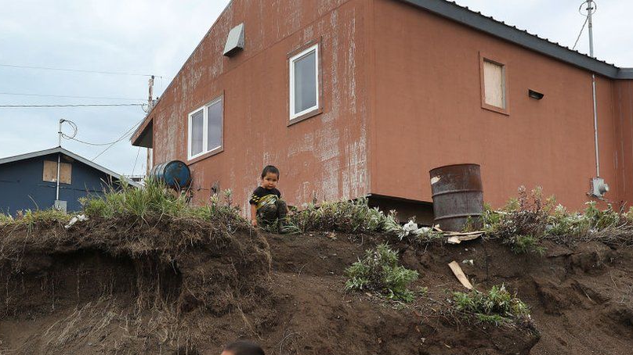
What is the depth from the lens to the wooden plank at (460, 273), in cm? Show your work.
Edges: (451, 261), (470, 290)
Actual size across the line of sight ≈ 37.5 cm
Size in pixels = √((470 − 451)² + (290 − 261)²) = 35 px
Focal length ≈ 700 px
Distance = focal length × actual size / size in pixels = 700 × 37.5 / 35 = 750.0 cm
